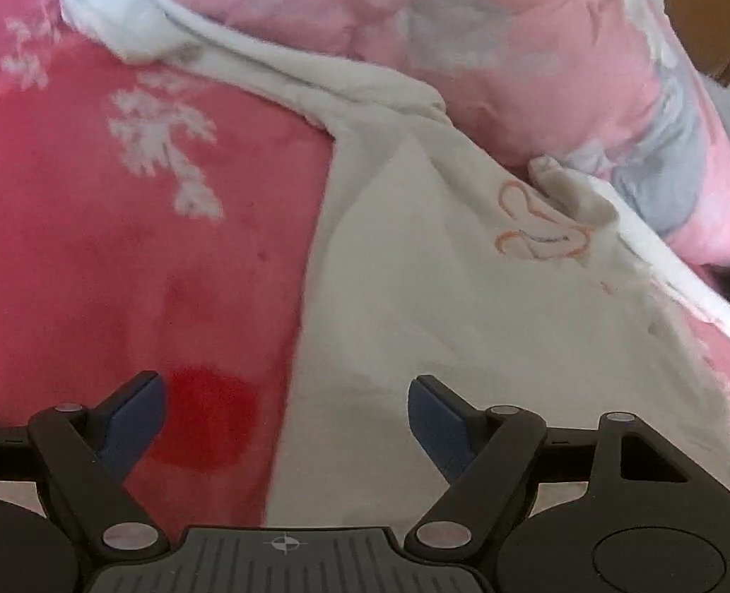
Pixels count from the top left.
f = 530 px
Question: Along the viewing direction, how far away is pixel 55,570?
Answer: Approximately 5.2 centimeters.

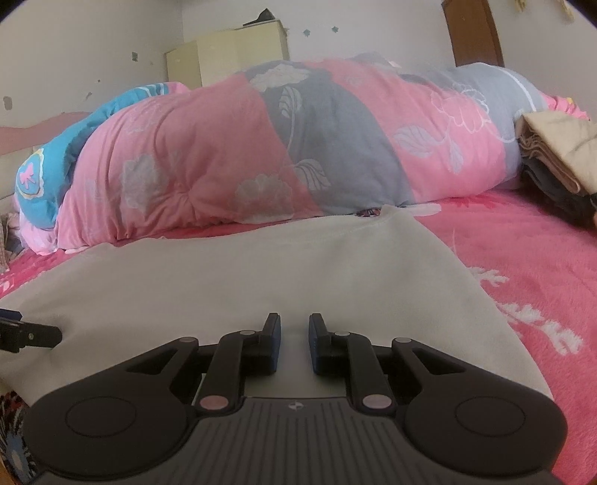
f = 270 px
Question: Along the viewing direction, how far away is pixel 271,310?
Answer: Approximately 16.1 centimeters.

